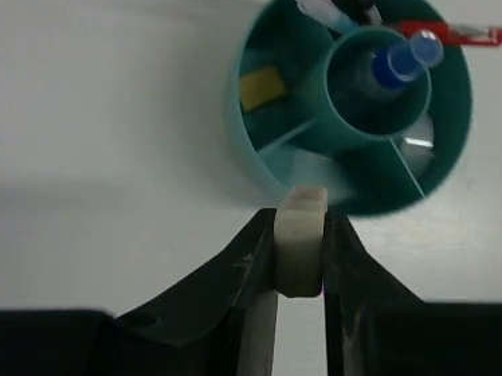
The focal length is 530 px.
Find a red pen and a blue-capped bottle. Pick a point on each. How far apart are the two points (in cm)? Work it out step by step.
Red pen: at (453, 34), depth ≈ 31.8 cm
Blue-capped bottle: at (375, 78), depth ≈ 28.4 cm
Difference across the image ≈ 6.0 cm
Depth difference = 31.8 − 28.4 = 3.4 cm
Straight-line distance = √(difference across the image² + depth difference²) = √(6.0² + 3.4²) = 6.9 cm
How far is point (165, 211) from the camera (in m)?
0.36
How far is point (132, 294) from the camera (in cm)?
34.9
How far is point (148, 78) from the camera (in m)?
0.36
